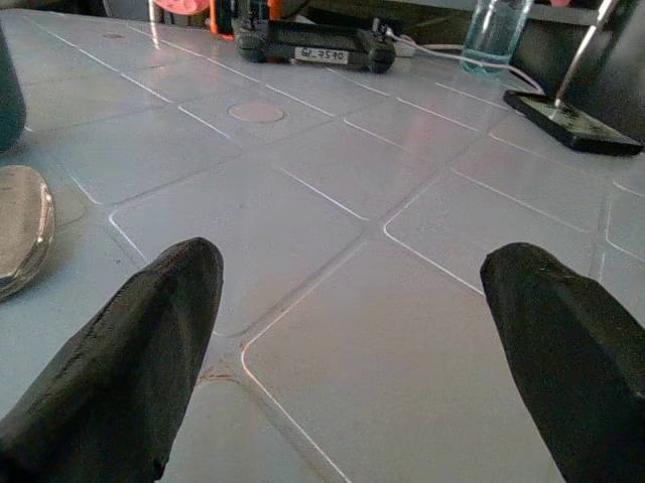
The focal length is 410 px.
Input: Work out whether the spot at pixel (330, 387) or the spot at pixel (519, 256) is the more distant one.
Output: The spot at pixel (330, 387)
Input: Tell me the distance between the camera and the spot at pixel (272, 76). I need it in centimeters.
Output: 42.4cm
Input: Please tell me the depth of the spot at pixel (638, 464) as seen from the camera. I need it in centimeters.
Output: 5.6cm
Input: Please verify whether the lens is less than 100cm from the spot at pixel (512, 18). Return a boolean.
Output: True
